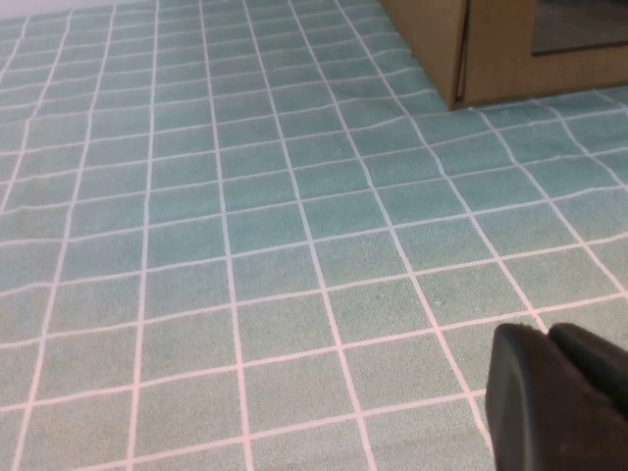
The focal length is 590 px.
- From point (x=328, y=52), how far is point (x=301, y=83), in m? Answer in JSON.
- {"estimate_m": 0.060}
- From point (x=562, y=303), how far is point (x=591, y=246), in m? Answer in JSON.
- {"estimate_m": 0.047}
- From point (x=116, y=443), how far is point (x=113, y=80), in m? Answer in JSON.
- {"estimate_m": 0.350}
